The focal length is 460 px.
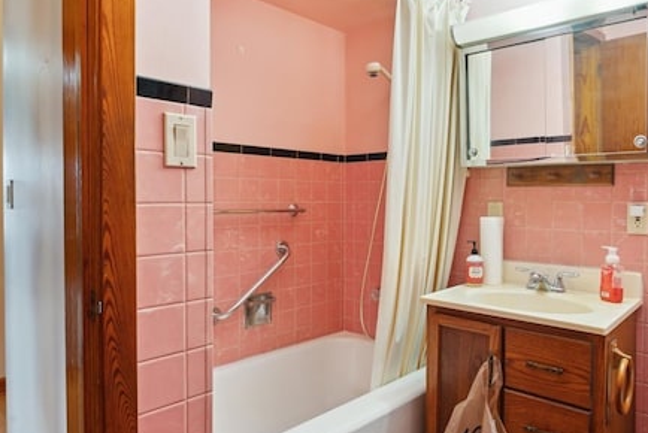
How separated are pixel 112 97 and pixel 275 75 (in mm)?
1406

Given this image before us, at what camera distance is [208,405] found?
123 centimetres

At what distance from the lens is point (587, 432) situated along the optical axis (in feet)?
4.46

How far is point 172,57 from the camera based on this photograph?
1.11 m

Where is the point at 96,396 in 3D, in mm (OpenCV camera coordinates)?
(-473, 376, 1053)

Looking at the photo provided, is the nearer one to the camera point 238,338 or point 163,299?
point 163,299

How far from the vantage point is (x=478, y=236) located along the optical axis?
2.08 metres

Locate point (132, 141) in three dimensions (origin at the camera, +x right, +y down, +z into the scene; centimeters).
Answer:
(-41, -17, 105)

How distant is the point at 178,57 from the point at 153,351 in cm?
69

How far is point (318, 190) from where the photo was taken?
8.38 feet

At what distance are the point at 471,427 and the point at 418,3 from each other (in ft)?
5.28

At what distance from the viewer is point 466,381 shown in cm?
165

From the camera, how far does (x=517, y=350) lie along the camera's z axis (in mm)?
1500

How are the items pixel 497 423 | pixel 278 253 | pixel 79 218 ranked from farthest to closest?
pixel 278 253, pixel 497 423, pixel 79 218

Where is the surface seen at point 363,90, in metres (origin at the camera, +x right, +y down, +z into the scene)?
(0.23, -0.71, 2.54)

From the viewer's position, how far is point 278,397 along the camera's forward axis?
92.0 inches

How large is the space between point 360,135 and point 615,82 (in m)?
1.32

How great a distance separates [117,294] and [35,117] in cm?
67

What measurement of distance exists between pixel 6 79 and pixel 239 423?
163 centimetres

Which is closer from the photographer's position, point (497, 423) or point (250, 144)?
point (497, 423)

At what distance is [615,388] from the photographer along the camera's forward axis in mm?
1376

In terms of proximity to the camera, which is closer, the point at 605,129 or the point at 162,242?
the point at 162,242

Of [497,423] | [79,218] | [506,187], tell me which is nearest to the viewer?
[79,218]
